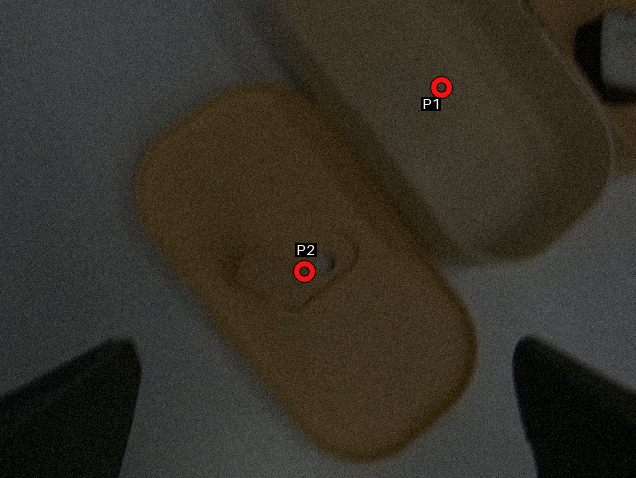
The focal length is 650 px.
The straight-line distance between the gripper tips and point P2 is 16 cm.
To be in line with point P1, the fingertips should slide 6 cm to the right.
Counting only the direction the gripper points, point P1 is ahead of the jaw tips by 21 cm.
